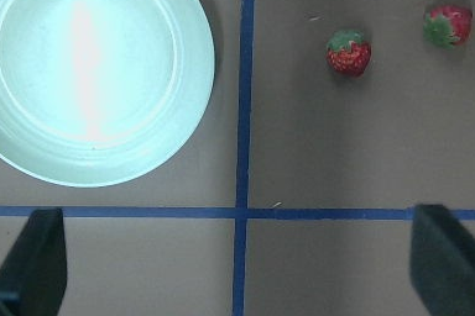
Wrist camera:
| planar end effector move to the plate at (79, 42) | Left by 106 mm, then up by 7 mm. |
| remaining fingertip advance to the plate | 287 mm. |
